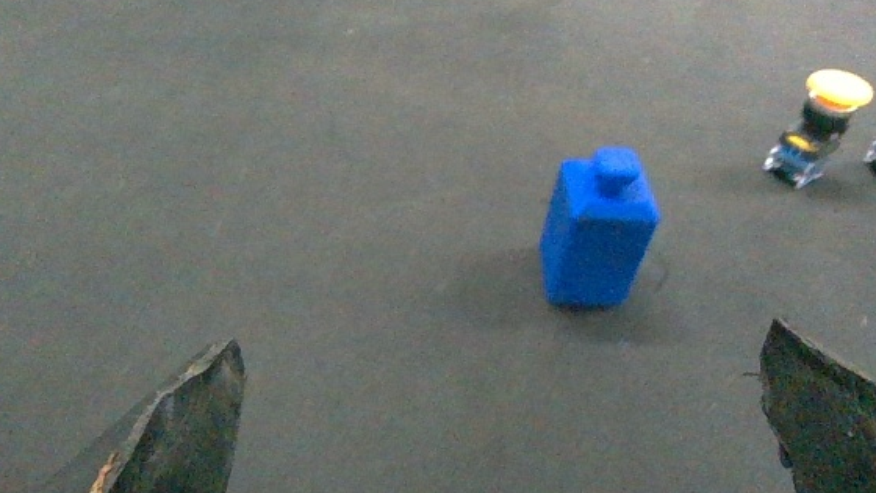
gripper to the blue bin at [601, 224]: go left or go right?
(A) left
(B) right
(B) right

From where this photo was taken, how far away is the blue bin at [601, 224]?
(A) 0.31 meters
(B) 0.78 meters
(C) 0.49 meters
(A) 0.31 meters

